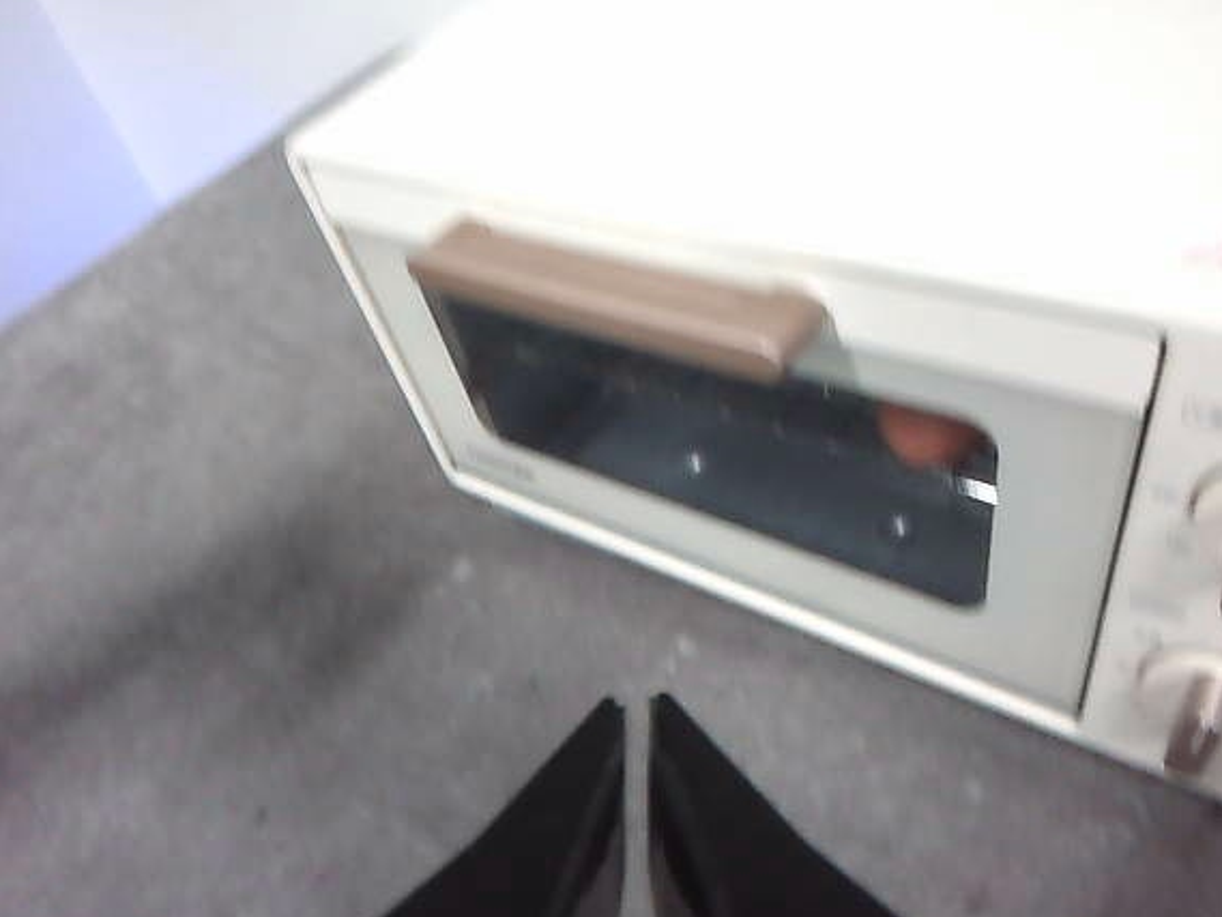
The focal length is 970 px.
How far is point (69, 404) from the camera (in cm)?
64.2
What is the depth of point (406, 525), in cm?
50.1
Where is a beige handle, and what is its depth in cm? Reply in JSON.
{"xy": [716, 325], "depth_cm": 25.5}
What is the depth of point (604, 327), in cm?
27.9
